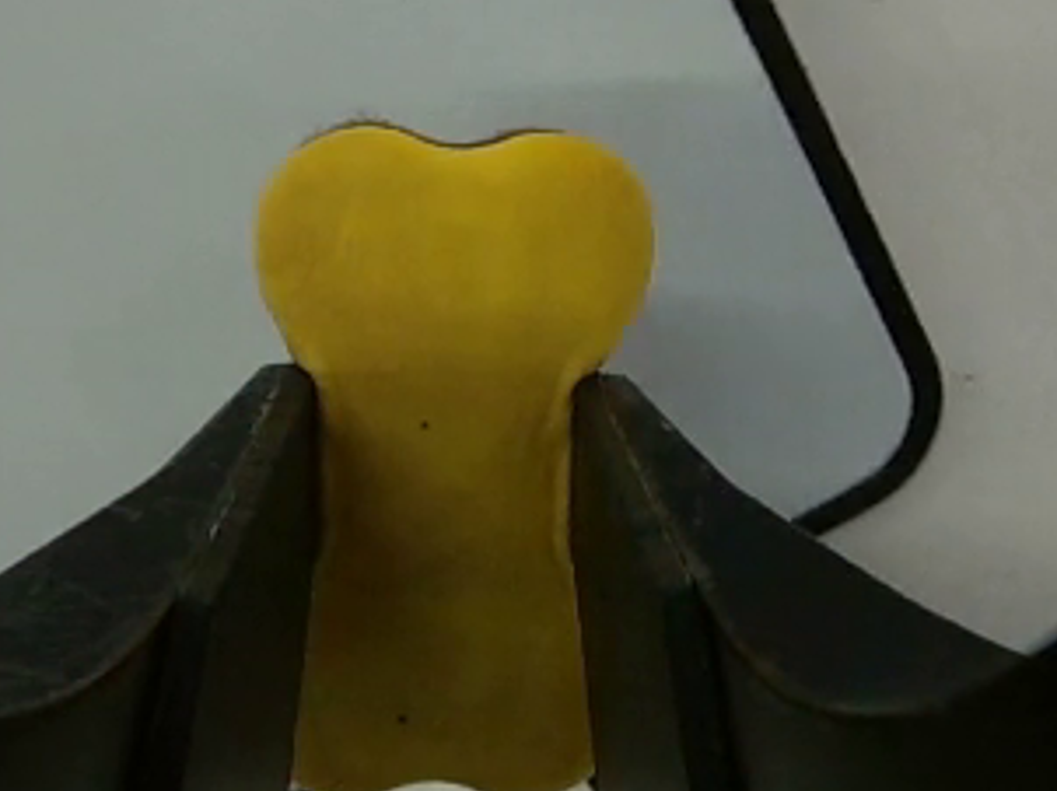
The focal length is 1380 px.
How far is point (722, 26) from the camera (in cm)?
21.2
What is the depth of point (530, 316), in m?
0.14
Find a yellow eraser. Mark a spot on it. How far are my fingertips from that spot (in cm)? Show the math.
Where the fingertips would meet: at (420, 382), depth: about 14.9 cm
Yellow eraser: at (442, 281), depth: about 13.5 cm
Ahead = object depth - fingertip depth = 13.5 - 14.9 = -1.4 cm
Right of the fingertips: about 0.2 cm
Down from the fingertips: about -1.2 cm
Total distance = sqrt(ahead^2 + right^2 + down^2) = sqrt((-1.4)^2 + 0.2^2 + (-1.2)^2) = 1.9 cm
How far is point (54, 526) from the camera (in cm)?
22.4
